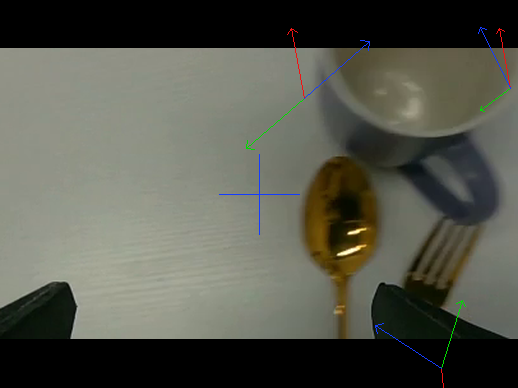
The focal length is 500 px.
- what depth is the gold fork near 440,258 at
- 28cm
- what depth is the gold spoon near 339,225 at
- 28cm
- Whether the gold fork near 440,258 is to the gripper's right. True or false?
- true
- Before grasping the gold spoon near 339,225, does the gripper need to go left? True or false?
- false
